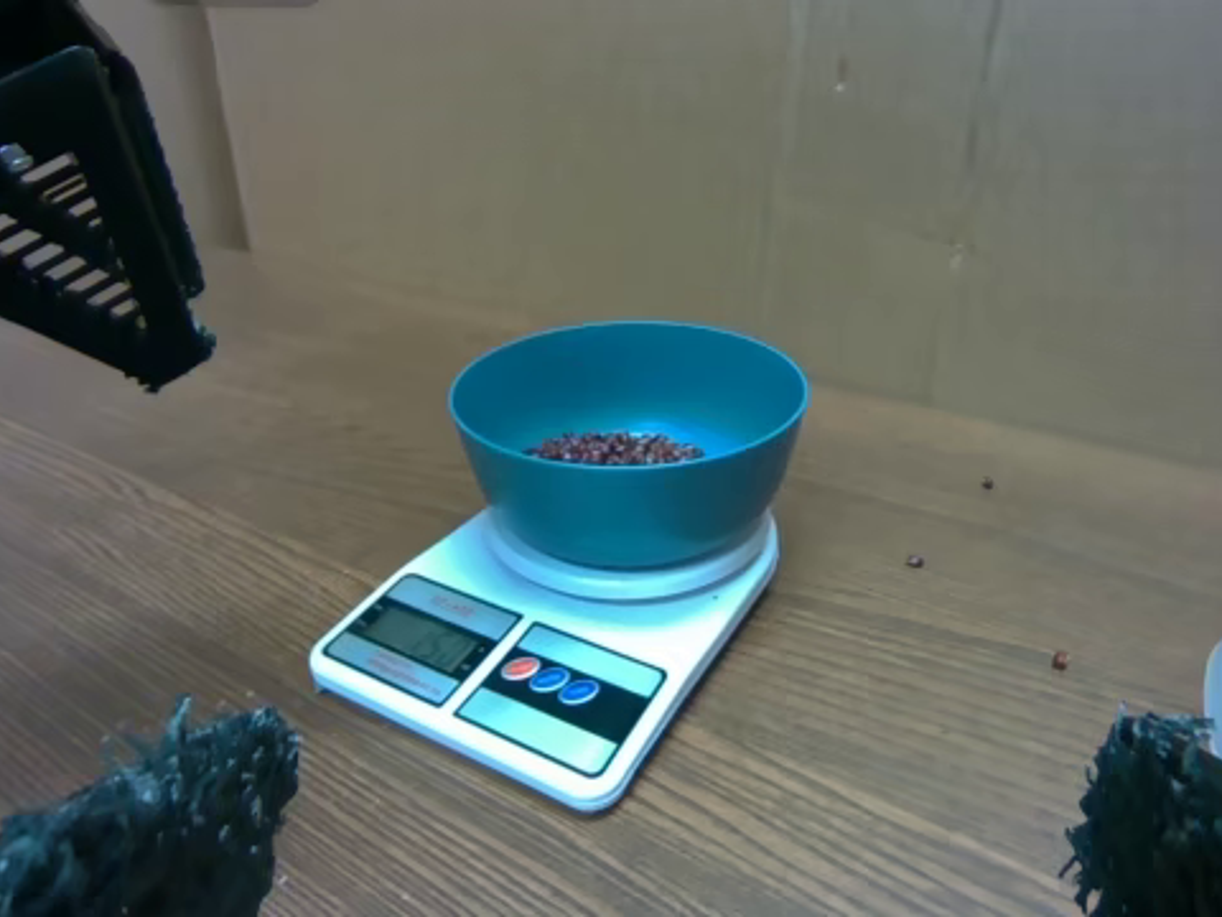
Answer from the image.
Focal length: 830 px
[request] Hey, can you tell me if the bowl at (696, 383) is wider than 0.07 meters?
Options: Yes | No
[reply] Yes
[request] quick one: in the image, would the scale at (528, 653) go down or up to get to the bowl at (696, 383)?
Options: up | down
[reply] up
